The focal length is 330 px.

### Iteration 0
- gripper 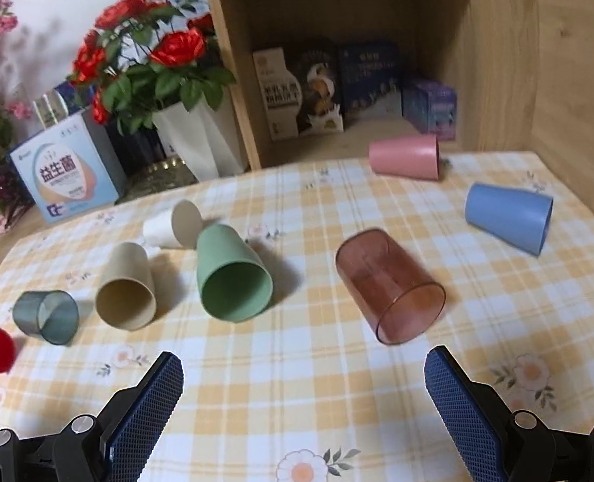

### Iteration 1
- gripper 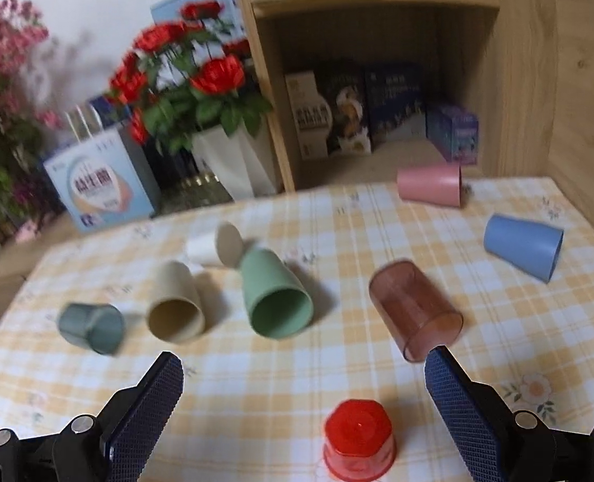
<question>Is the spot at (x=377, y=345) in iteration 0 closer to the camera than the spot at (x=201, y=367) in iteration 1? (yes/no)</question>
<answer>yes</answer>
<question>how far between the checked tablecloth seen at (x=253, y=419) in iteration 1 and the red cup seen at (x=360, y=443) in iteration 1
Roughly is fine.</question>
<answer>about 131mm</answer>
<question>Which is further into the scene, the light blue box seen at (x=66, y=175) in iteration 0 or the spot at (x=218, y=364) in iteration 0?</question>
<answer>the light blue box seen at (x=66, y=175) in iteration 0</answer>
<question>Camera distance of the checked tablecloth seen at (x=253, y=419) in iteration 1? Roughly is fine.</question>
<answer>about 285mm</answer>
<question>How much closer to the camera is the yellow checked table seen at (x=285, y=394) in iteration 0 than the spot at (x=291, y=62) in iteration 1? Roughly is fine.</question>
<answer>514mm</answer>
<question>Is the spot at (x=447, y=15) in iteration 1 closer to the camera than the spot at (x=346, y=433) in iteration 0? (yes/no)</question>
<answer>no</answer>
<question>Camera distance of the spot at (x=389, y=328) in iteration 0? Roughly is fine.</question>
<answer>about 260mm</answer>
